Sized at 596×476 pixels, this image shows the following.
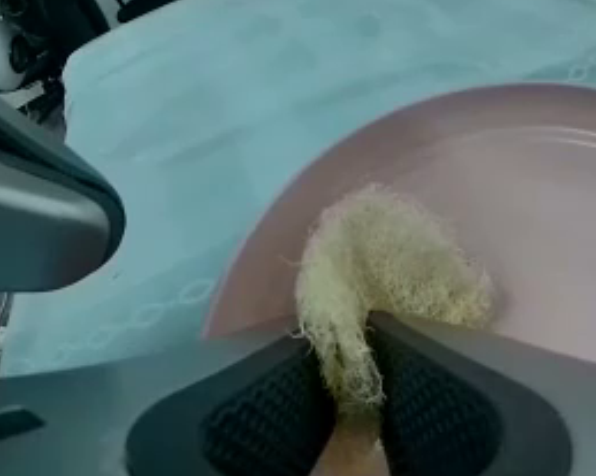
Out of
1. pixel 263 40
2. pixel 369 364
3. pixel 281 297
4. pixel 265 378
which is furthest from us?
pixel 263 40

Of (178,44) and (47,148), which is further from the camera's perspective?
(178,44)

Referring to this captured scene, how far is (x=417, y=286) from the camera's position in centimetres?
12.6

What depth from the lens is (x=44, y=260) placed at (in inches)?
3.20

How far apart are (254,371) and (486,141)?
145mm

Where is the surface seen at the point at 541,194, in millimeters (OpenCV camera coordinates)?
(114, -15, 140)

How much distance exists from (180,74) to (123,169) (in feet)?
0.42

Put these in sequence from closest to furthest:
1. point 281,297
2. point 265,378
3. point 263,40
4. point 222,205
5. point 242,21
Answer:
point 265,378, point 281,297, point 222,205, point 263,40, point 242,21

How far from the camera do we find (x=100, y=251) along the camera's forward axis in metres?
0.09

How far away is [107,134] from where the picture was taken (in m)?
0.29

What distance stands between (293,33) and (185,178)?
19.5cm

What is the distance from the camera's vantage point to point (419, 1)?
0.946ft

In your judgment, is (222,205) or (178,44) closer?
(222,205)

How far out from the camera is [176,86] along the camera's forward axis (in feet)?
1.00

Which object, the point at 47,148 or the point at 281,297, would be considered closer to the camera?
the point at 47,148

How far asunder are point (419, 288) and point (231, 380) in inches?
3.00

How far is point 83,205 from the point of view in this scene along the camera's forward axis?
0.08 meters

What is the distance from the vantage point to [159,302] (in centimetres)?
18.0

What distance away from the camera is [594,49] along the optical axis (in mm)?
184

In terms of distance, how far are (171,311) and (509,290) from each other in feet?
0.51

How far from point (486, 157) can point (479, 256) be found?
50 millimetres

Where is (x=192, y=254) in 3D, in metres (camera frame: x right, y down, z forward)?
(-0.057, 0.010, 0.191)

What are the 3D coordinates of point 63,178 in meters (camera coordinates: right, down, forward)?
(-0.059, -0.012, 0.080)
